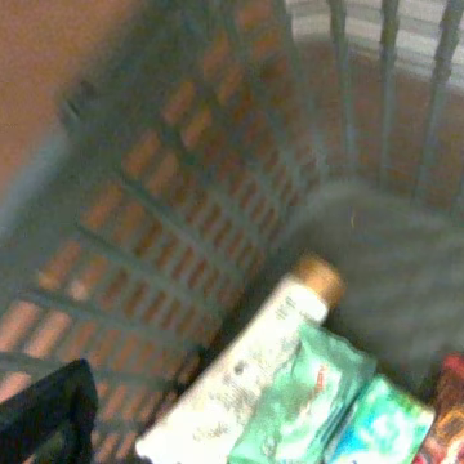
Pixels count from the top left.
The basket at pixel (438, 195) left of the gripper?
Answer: no
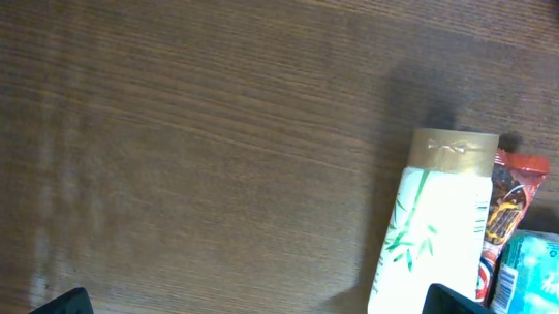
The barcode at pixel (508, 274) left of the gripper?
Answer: no
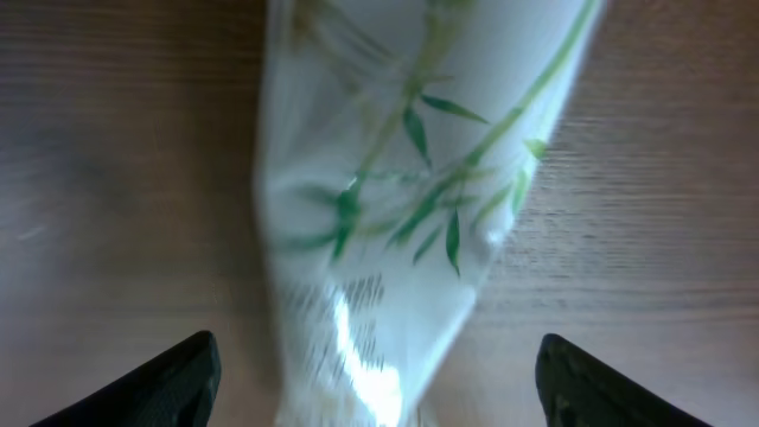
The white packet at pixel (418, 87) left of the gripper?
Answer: no
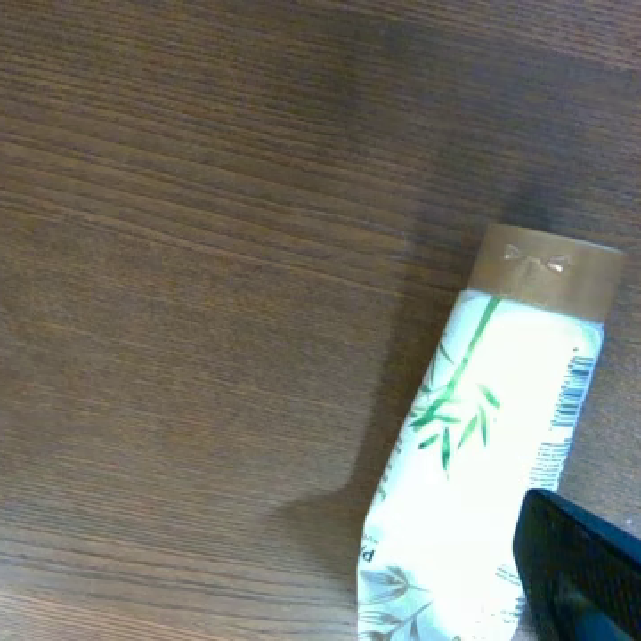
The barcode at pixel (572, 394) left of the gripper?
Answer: no
